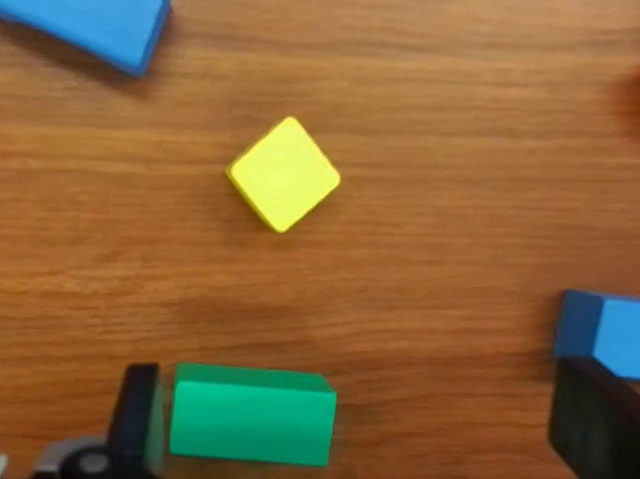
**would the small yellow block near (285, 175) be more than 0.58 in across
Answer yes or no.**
Yes

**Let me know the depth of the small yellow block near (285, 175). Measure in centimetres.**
24.6 cm

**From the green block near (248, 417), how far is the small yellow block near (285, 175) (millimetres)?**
84 mm

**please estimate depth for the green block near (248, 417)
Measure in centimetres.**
25.0 cm

